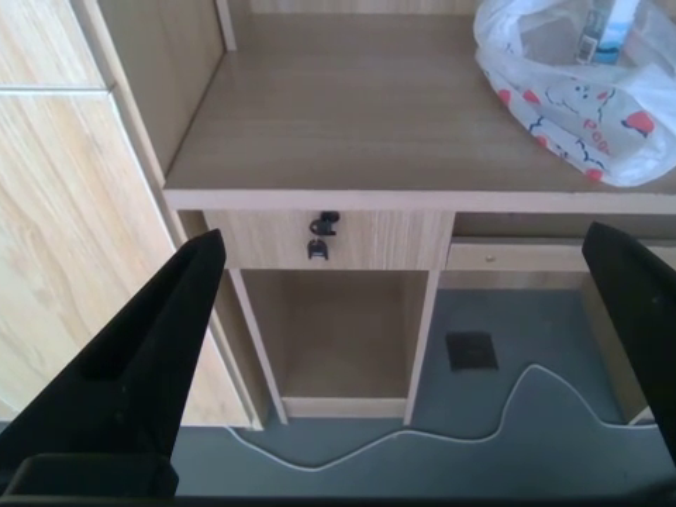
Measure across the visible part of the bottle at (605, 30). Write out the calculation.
True size ≈ 4.9 cm
Edge pixels: (586, 24), (625, 36)
Size in pixels = √((625 − 586)² + (36 − 24)²) = 41 px
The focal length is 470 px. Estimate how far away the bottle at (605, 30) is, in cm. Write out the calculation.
Distance = focal length × true size / size in pixels = 470 × 4.9 / 41 = 56.2 cm
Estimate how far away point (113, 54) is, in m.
0.407
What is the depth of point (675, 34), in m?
0.572
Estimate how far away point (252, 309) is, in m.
0.712
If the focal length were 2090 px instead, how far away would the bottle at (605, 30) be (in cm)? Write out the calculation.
Distance = focal length × true size / size in pixels = 2090 × 4.9 / 41 = 249.8 cm
